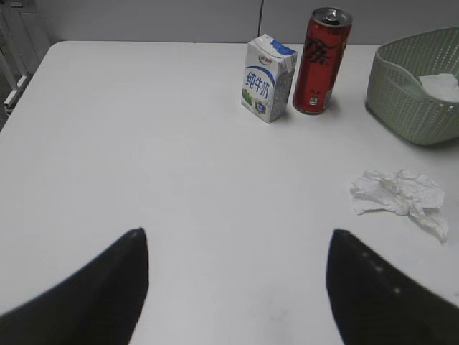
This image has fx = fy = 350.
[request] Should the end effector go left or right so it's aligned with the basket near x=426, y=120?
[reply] right
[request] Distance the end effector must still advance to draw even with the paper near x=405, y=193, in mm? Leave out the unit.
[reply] 279
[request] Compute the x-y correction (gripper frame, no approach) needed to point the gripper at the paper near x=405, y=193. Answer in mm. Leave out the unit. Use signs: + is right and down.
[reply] (+204, +114)
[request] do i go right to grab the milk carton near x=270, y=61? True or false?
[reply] True
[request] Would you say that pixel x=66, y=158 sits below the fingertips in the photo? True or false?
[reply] False
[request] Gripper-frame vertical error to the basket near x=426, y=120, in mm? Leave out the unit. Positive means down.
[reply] +42
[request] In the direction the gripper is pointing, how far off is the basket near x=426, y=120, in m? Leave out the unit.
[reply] 0.343
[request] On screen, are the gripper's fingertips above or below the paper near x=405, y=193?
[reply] Below
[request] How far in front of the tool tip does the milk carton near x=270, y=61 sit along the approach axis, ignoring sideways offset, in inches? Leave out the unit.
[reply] 14.3
